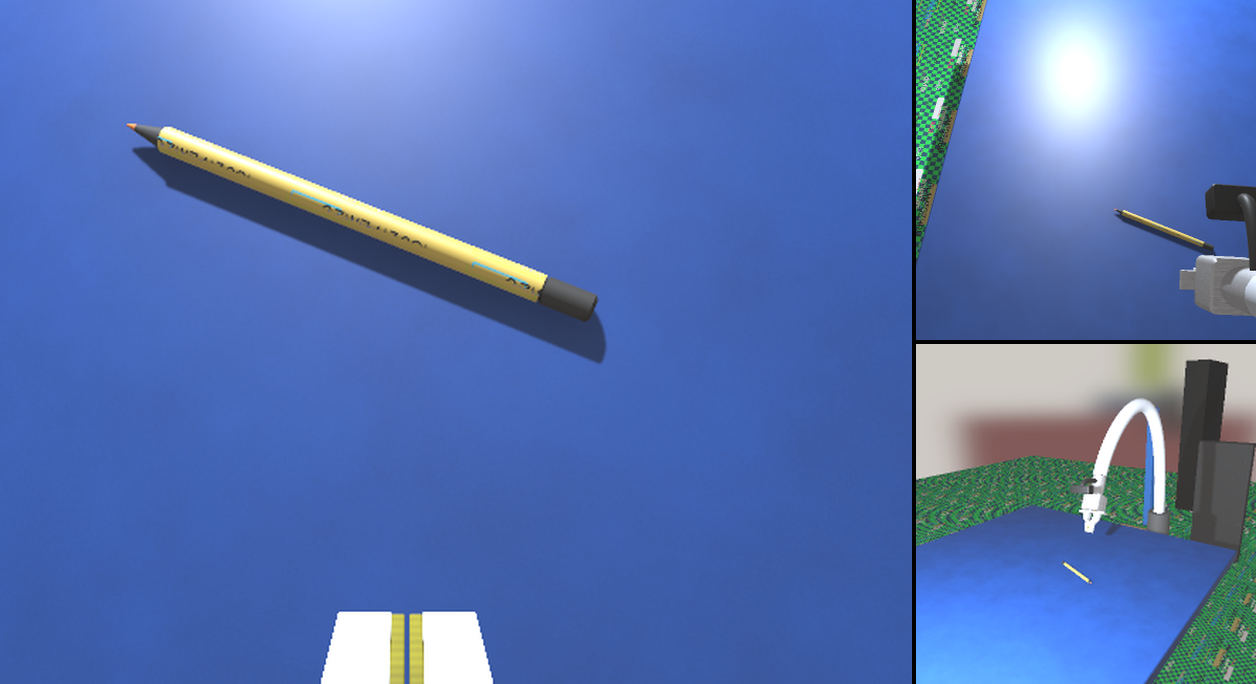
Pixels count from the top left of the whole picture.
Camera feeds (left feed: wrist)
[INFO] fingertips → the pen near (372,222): 5.0 inches
